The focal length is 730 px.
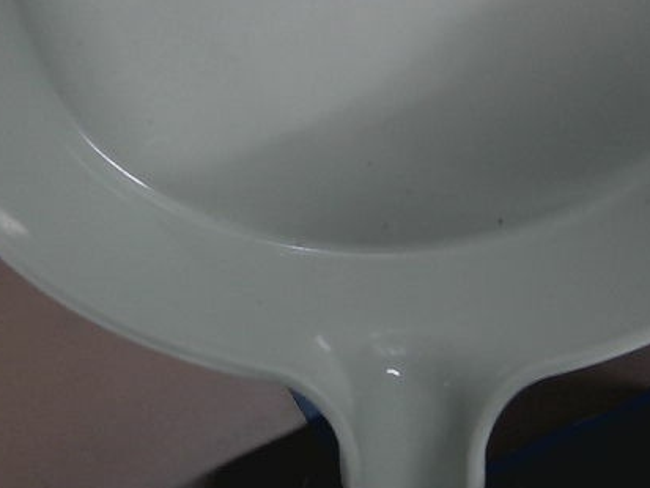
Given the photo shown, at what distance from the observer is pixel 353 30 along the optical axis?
0.638 ft

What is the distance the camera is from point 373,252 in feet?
0.666

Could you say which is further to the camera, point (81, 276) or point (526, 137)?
point (526, 137)

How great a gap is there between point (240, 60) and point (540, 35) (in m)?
0.079

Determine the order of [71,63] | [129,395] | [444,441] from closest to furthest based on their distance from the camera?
[444,441], [71,63], [129,395]

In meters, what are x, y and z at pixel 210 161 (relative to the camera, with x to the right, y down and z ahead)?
(-0.030, -0.022, 0.195)

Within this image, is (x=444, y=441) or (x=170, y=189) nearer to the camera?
(x=444, y=441)

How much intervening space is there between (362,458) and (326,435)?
233 mm

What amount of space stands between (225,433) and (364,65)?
260 millimetres

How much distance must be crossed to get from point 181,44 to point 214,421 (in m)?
0.250

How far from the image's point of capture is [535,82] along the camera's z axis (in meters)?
0.194

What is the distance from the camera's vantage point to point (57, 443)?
0.395 m

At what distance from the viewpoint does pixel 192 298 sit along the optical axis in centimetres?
16.8

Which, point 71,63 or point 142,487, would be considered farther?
point 142,487

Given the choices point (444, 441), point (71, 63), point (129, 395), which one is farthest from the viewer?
point (129, 395)

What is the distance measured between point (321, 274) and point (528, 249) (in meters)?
0.056

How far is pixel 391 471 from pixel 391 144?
0.287ft

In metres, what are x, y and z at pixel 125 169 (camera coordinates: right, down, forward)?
(-0.052, -0.019, 0.193)

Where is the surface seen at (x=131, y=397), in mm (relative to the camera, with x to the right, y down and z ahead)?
(-101, 81, 388)

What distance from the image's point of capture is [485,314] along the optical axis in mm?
175

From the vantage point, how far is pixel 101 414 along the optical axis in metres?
0.391

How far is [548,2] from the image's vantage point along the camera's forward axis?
0.623 feet

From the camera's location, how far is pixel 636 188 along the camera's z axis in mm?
192
